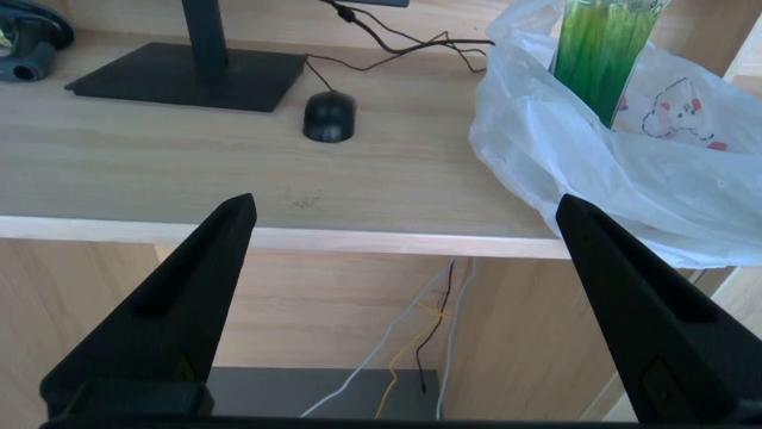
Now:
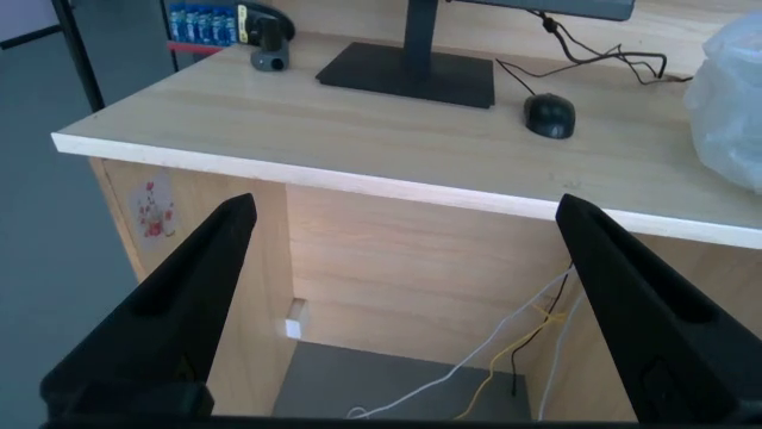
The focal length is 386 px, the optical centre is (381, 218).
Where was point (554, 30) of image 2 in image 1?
[353, 19]
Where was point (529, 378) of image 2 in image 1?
[439, 372]
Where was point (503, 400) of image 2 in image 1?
[412, 399]
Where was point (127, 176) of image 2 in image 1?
out of view
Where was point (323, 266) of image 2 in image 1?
hidden
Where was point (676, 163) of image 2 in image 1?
[454, 162]
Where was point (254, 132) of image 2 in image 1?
out of view
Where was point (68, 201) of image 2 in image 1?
out of view
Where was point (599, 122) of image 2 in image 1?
[398, 118]
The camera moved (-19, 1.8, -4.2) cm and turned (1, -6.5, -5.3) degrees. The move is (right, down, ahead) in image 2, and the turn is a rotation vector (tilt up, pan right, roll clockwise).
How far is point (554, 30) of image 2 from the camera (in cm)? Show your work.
In image 1: (353, 19)
Lens distortion: small
With the camera's turn undone = (353, 19) rotated by (-1, 6.5, 5.3) degrees = (415, 28)
Disparity in x = 415 − 554 = -139 px
Pixels from centre = 415 − 381 = 34 px
Depth = (focal length × move right − pixels from centre × move ahead) / disparity = (386 × (-19) − 34 × (-4.2)) / (-139) = (-7334 − (-142.8)) / (-139) = -7191.2 / (-139) = 51.7 cm
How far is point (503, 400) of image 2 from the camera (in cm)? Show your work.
In image 1: (412, 399)
Lens distortion: small
With the camera's turn undone = (412, 399) rotated by (-1, 6.5, 5.3) degrees = (439, 414)
Disparity in x = 439 − 503 = -64 px
Pixels from centre = 439 − 381 = 58 px
Depth = (focal length × move right − pixels from centre × move ahead) / disparity = (386 × (-19) − 58 × (-4.2)) / (-64) = (-7334 − (-243.6)) / (-64) = -7090.4 / (-64) = 110.8 cm
